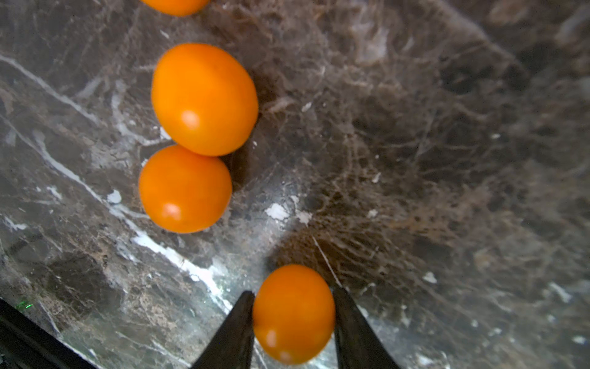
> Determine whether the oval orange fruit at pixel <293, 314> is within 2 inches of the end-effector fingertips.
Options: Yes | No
Yes
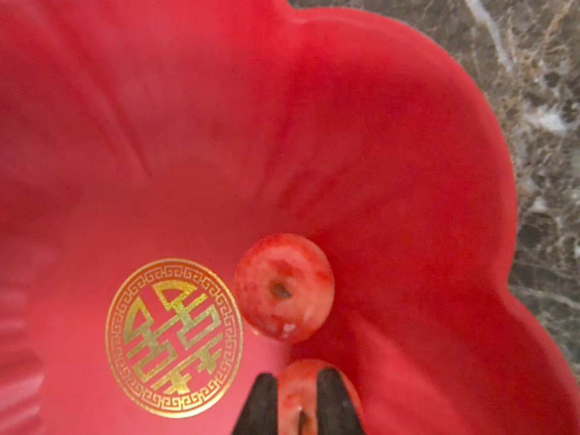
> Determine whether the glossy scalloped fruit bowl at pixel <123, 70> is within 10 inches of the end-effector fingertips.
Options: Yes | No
Yes
